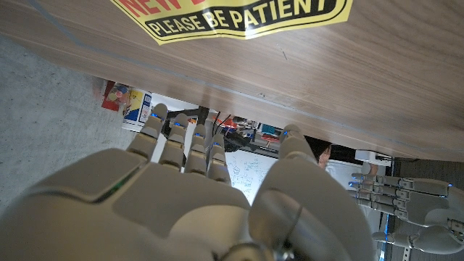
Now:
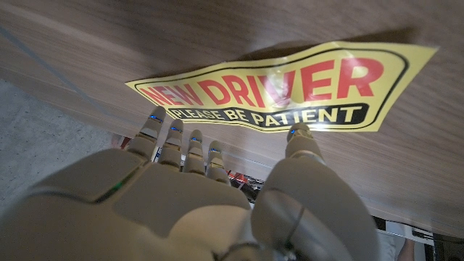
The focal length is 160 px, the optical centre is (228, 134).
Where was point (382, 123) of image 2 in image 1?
[351, 9]
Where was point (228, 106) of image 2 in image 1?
[206, 7]
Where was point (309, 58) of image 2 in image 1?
out of view
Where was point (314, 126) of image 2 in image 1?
[290, 23]
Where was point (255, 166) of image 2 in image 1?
[242, 100]
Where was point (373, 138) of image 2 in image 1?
[343, 33]
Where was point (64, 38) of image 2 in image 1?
out of view
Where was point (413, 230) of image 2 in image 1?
[376, 155]
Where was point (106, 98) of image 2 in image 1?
[73, 16]
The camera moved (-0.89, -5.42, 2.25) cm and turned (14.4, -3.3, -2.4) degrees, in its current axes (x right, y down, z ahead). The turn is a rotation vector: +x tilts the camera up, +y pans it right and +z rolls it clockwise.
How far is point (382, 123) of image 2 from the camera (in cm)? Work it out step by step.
Same point in image 1: (351, 9)
Lens distortion: small, but non-square pixels can throw off triangulation
Depth by eye ≈ 14.0 cm
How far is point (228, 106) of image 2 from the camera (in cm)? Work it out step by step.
Same point in image 1: (206, 7)
Lens distortion: small, but non-square pixels can throw off triangulation
Depth by eye ≈ 18.5 cm
